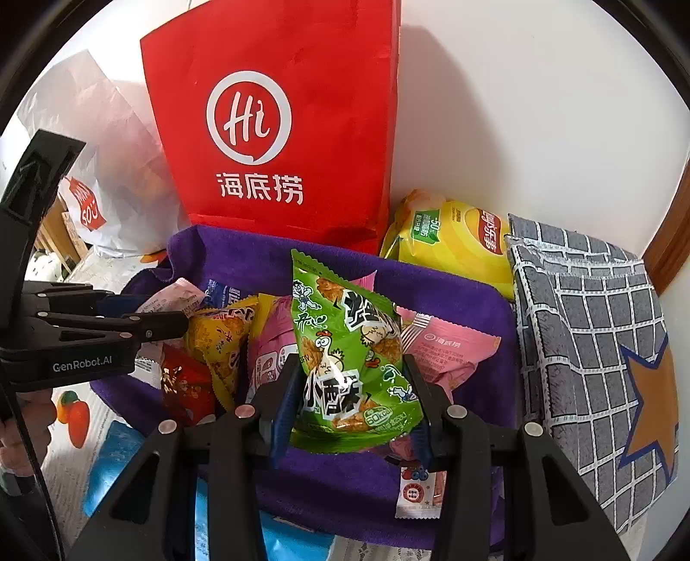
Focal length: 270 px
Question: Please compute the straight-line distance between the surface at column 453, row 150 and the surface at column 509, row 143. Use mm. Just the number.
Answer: 67

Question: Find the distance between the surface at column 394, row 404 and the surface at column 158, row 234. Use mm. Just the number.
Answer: 339

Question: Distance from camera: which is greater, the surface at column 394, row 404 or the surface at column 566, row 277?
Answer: surface at column 566, row 277

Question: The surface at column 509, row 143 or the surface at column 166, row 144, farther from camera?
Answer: surface at column 509, row 143

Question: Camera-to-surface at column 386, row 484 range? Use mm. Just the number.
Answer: 137

